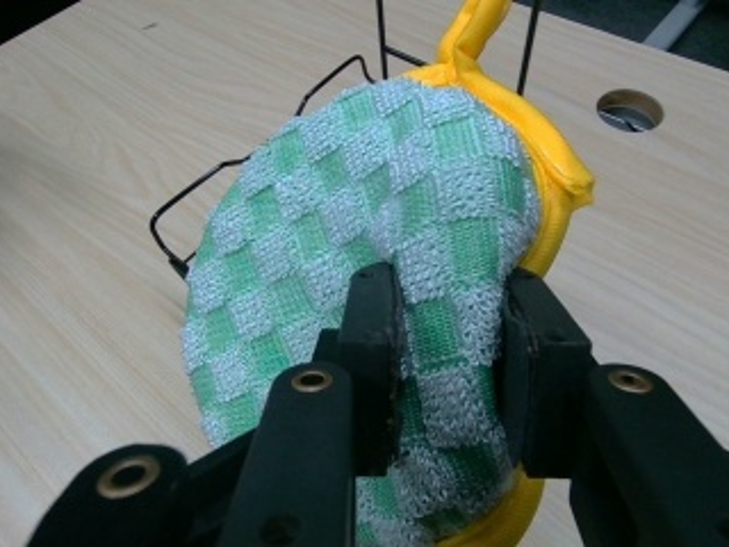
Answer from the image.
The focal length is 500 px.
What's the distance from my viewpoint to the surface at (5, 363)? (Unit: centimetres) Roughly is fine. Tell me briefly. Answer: The surface at (5, 363) sits 32 cm from the camera.
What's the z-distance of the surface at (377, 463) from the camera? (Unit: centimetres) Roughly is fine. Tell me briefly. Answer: From the lens, the surface at (377, 463) is about 8 cm away.
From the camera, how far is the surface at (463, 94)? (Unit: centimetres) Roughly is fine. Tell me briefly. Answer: The depth of the surface at (463, 94) is 11 cm.
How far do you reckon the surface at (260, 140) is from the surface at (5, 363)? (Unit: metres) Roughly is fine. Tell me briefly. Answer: The Euclidean distance from the surface at (260, 140) to the surface at (5, 363) measures 0.23 m.
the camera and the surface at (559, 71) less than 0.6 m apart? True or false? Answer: true
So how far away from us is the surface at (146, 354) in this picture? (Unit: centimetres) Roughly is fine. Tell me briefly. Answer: From the viewpoint of this photo, the surface at (146, 354) is 31 cm away.
